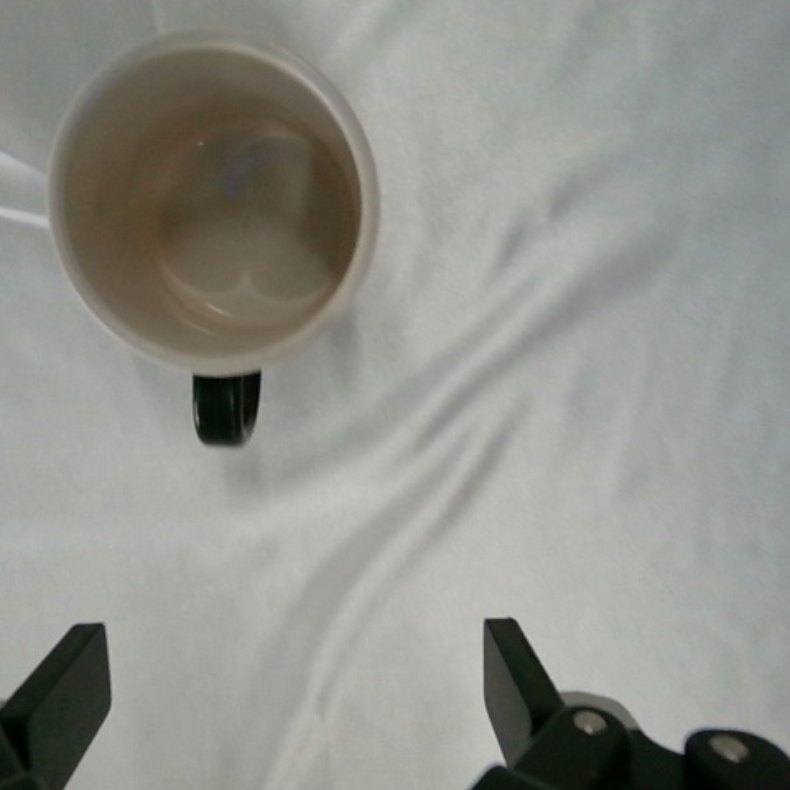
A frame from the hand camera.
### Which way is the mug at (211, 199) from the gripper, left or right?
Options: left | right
left

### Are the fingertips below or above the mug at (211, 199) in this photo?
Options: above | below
below

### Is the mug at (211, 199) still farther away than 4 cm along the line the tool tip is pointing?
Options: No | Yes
Yes

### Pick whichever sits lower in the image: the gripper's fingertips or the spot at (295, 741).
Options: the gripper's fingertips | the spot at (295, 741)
the spot at (295, 741)

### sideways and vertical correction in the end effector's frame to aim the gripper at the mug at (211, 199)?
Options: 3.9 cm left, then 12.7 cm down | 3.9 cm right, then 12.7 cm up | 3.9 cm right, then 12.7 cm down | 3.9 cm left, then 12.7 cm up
3.9 cm left, then 12.7 cm up

